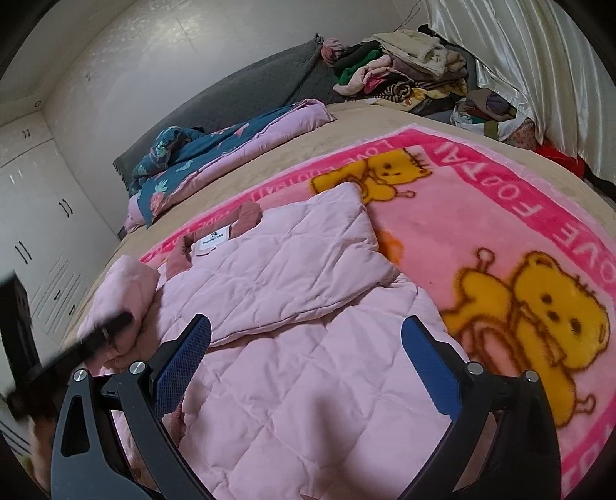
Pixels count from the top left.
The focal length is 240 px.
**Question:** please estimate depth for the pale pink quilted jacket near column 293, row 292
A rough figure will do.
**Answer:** 22 cm

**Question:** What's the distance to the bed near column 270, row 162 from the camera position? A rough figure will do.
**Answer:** 88 cm

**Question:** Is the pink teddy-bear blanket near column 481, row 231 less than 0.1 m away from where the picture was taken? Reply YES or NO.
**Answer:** NO

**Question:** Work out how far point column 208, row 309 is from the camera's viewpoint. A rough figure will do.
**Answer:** 25 cm

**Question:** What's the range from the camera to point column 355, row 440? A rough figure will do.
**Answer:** 12 cm

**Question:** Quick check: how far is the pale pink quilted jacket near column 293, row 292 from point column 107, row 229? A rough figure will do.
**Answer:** 302 cm

